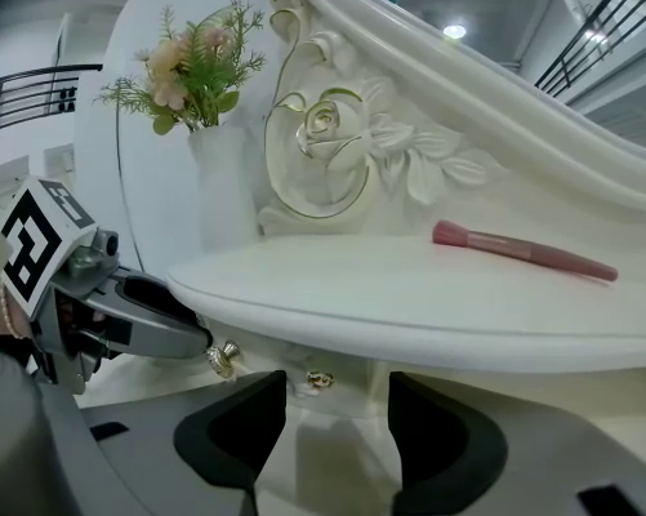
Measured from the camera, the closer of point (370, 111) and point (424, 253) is point (424, 253).
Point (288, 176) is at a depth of 20.0 cm.
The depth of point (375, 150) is 14.7 cm.
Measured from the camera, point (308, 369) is 9.1 cm away.
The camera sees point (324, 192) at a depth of 18.6 cm.
